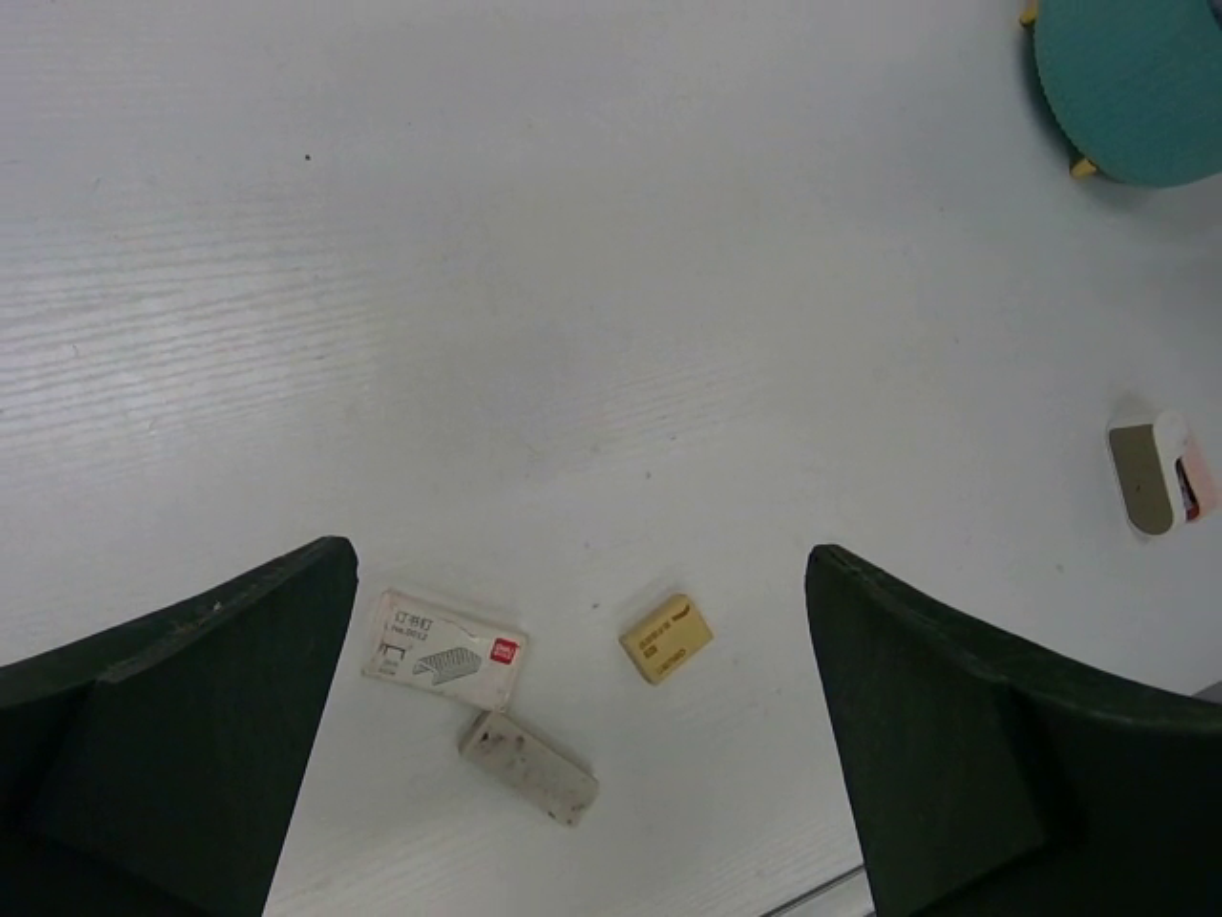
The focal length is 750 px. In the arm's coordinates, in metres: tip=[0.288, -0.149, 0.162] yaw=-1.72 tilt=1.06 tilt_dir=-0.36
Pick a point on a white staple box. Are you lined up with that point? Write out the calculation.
White staple box: at (443, 650)
Going straight down, the gripper lands at: (458, 563)
Gap right in the image ≈ -0.006 m
Gap up in the image ≈ -0.031 m
Image right, in the arm's axes = (cos(yaw), sin(yaw)) = (cos(-1.72), sin(-1.72)) = (-0.149, -0.989)
Image up, in the arm's axes = (-sin(yaw), cos(yaw)) = (0.989, -0.149)
Move = gap right × image right + gap up × image up = -0.006 × (-0.149, -0.989) + (-0.031) × (0.989, -0.149) = (-0.030, 0.011) m
New position = tip + move = (0.288, -0.149) + (-0.030, 0.011) = (0.258, -0.138) m
Distance to move = √((-0.030)² + 0.011²) = 0.032 m
Lined up (within 0.02 m)? 0.032 ≥ 0.02, so no
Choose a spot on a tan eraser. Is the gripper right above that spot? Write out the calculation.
Tan eraser: at (667, 637)
Going straight down, the gripper lands at: (458, 563)
Gap right in the image ≈ 0.082 m
Gap up in the image ≈ -0.028 m
Image right, in the arm's axes = (cos(yaw), sin(yaw)) = (cos(-1.72), sin(-1.72)) = (-0.149, -0.989)
Image up, in the arm's axes = (-sin(yaw), cos(yaw)) = (0.989, -0.149)
Move = gap right × image right + gap up × image up = 0.082 × (-0.149, -0.989) + (-0.028) × (0.989, -0.149) = (-0.040, -0.077) m
New position = tip + move = (0.288, -0.149) + (-0.040, -0.077) = (0.248, -0.226) m
Distance to move = √((-0.040)² + (-0.077)²) = 0.087 m
Lined up (within 0.02 m)? 0.087 ≥ 0.02, so no
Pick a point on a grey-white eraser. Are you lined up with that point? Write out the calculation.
Grey-white eraser: at (527, 767)
Going straight down, the gripper lands at: (458, 563)
Gap right in the image ≈ 0.027 m
Gap up in the image ≈ -0.076 m
Image right, in the arm's axes = (cos(yaw), sin(yaw)) = (cos(-1.72), sin(-1.72)) = (-0.149, -0.989)
Image up, in the arm's axes = (-sin(yaw), cos(yaw)) = (0.989, -0.149)
Move = gap right × image right + gap up × image up = 0.027 × (-0.149, -0.989) + (-0.076) × (0.989, -0.149) = (-0.079, -0.015) m
New position = tip + move = (0.288, -0.149) + (-0.079, -0.015) = (0.209, -0.164) m
Distance to move = √((-0.079)² + (-0.015)²) = 0.080 m
Lined up (within 0.02 m)? 0.080 ≥ 0.02, so no
